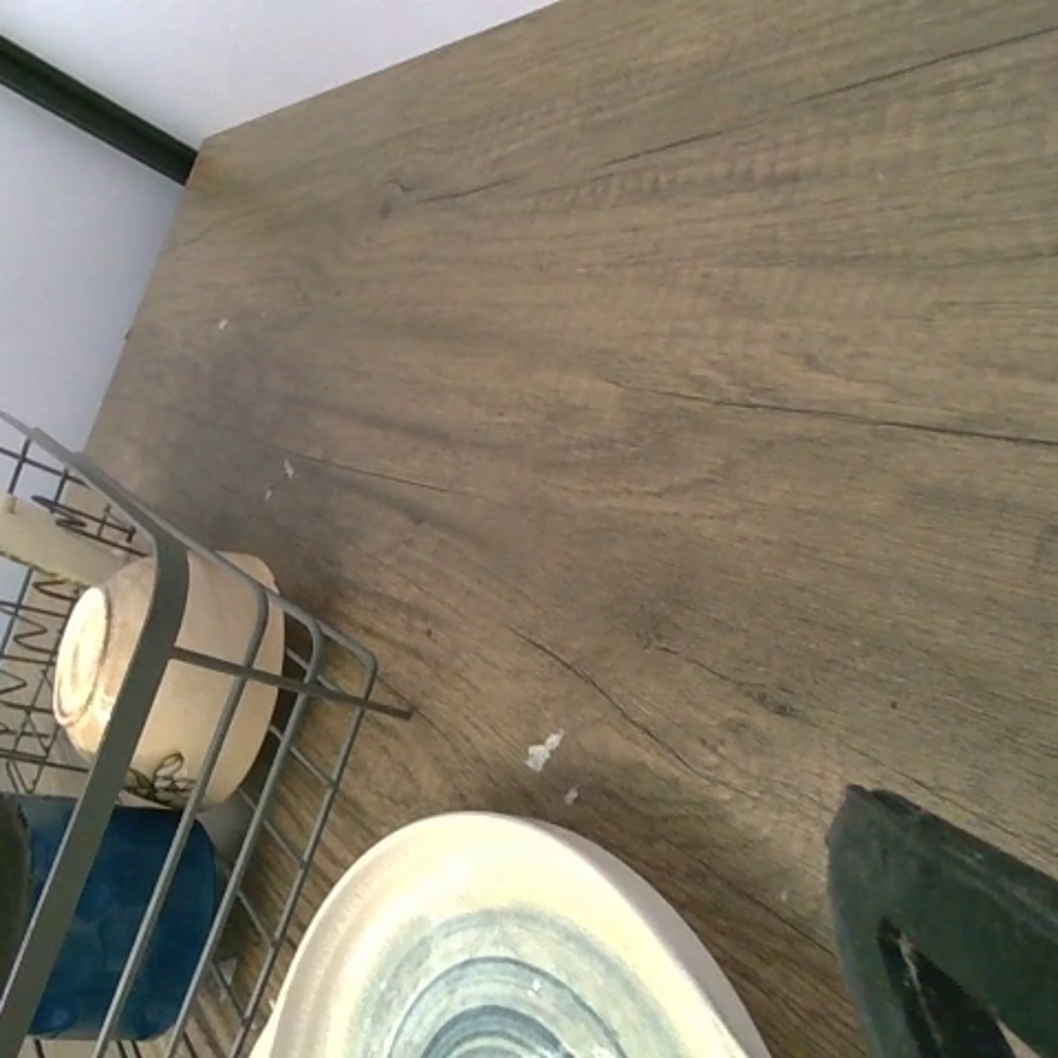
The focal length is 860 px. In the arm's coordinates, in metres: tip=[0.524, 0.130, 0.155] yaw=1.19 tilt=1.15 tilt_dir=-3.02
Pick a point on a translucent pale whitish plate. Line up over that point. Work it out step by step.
Translucent pale whitish plate: pixel (486, 935)
Spot straight below the gripper: (914, 910)
Offset right in the image ≈ -0.116 m
Offset up in the image ≈ -0.001 m
Image right, in the arm's axes = (cos(yaw), sin(yaw)) = (cos(1.19), sin(1.19)) = (0.372, 0.928)
Image up, in the arm's axes = (-sin(yaw), cos(yaw)) = (-0.928, 0.372)
Move = offset right × image right + offset up × image up = -0.116 × (0.372, 0.928) + (-0.001) × (-0.928, 0.372) = (-0.042, -0.108) m
Target = tip + move = (0.524, 0.130) + (-0.042, -0.108) = (0.482, 0.022) m
Distance to move = √((-0.042)² + (-0.108)²) = 0.116 m
Already lined up (within 0.02 m)? 0.116 ≥ 0.02, so no
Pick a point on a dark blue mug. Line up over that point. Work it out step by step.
Dark blue mug: pixel (137, 838)
Spot straight below the gripper: (914, 910)
Offset right in the image ≈ -0.269 m
Offset up in the image ≈ 0.037 m
Image right, in the arm's axes = (cos(yaw), sin(yaw)) = (cos(1.19), sin(1.19)) = (0.372, 0.928)
Image up, in the arm's axes = (-sin(yaw), cos(yaw)) = (-0.928, 0.372)
Move = offset right × image right + offset up × image up = -0.269 × (0.372, 0.928) + 0.037 × (-0.928, 0.372) = (-0.134, -0.236) m
Target = tip + move = (0.524, 0.130) + (-0.134, -0.236) = (0.390, -0.106) m
Distance to move = √((-0.134)² + (-0.236)²) = 0.271 m
Already lined up (within 0.02 m)? 0.271 ≥ 0.02, so no
